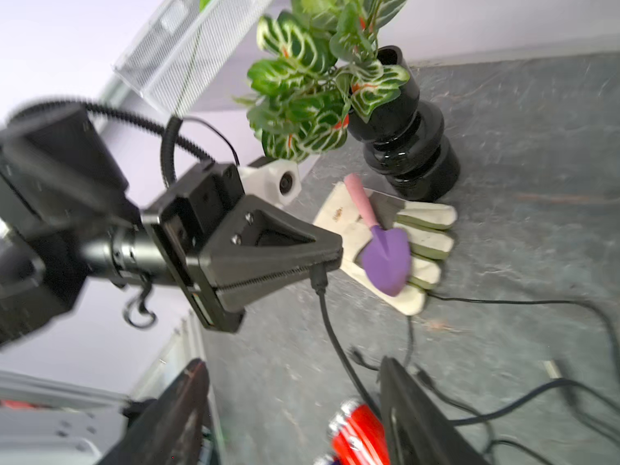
required lateral move for the glove - Right.
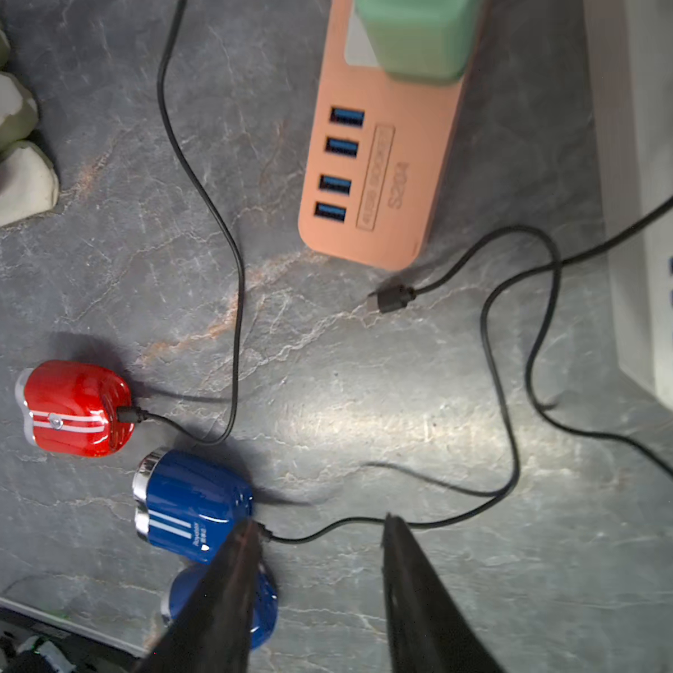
required lateral move for the white plastic power strip - Right.
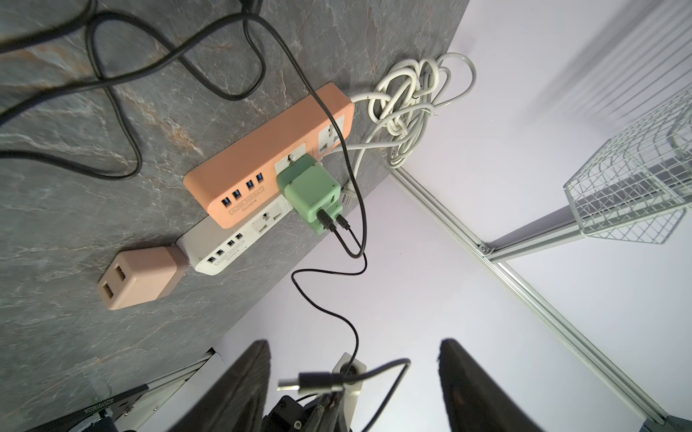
required lateral move for the white power strip - Left.
